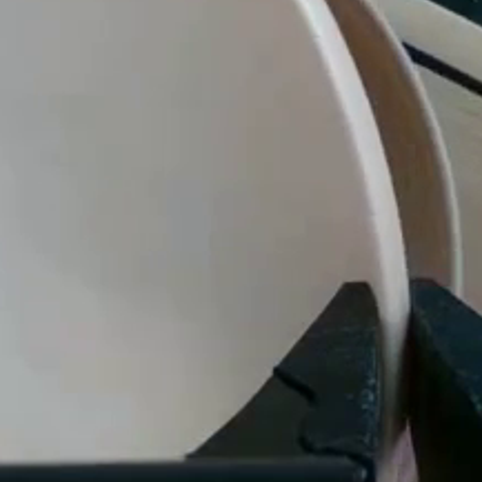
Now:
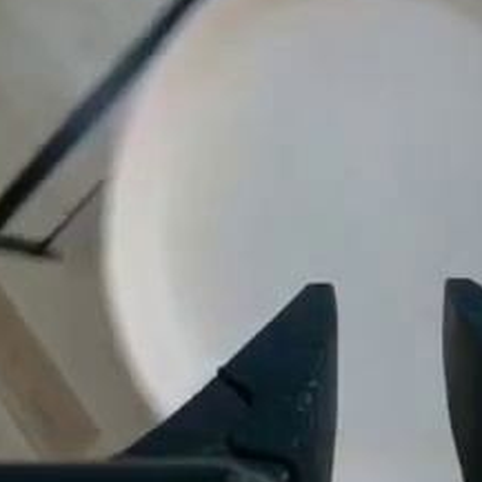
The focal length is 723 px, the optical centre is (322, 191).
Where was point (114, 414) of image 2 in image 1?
out of view
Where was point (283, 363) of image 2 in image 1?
on the gripper
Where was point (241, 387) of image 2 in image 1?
on the gripper
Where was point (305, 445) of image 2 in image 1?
on the gripper
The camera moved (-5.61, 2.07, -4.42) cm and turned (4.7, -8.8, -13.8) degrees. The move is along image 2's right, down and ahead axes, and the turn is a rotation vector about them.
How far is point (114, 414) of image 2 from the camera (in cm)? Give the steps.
Same point in image 1: out of view, so can't triangulate
Estimated depth ≈ 43.3 cm
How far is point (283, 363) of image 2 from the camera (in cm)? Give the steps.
Same point in image 1: it moves with the camera, so can't triangulate
Estimated depth ≈ 7.7 cm
